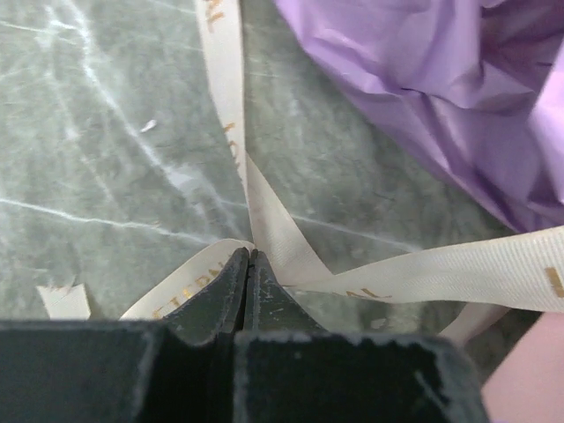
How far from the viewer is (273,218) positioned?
170 millimetres

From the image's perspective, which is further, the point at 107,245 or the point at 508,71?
the point at 107,245

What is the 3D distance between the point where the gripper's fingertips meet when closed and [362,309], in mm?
53

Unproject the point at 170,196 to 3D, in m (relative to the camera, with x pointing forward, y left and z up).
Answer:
(0.181, 0.054, 0.007)

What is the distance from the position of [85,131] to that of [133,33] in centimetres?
5.5

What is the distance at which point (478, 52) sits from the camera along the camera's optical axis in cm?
11.4

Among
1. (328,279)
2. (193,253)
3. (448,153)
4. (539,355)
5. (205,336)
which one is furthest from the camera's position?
(193,253)

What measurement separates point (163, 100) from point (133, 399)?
17.3cm

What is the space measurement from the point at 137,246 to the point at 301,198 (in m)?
0.084

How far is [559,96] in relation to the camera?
75 millimetres

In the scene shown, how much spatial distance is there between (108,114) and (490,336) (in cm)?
20.0

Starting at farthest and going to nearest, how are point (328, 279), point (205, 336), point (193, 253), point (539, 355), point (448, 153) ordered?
point (193, 253)
point (328, 279)
point (448, 153)
point (539, 355)
point (205, 336)

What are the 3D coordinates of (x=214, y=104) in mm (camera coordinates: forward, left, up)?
(177, 32, 50)

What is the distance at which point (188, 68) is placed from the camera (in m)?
0.180

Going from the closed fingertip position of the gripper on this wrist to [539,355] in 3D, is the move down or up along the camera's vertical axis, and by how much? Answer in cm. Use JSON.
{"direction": "down", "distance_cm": 2.0}

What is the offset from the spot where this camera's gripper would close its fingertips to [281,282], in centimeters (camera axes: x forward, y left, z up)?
(1.9, -1.1, -1.3)

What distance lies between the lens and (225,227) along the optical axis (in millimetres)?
175

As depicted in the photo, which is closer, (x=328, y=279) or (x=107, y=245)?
(x=328, y=279)

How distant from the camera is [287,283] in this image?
0.167m

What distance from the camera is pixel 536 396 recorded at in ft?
0.323

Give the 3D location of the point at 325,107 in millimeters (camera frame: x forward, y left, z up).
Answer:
(167, -19, 46)

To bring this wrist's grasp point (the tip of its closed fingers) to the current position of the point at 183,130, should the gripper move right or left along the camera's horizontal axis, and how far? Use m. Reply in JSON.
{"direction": "left", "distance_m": 0.035}

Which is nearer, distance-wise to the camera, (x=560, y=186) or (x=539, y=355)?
(x=560, y=186)

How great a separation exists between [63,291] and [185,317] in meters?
0.145

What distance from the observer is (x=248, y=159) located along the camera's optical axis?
0.173 m

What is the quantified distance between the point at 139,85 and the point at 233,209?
3.10 inches

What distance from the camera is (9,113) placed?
7.88 inches
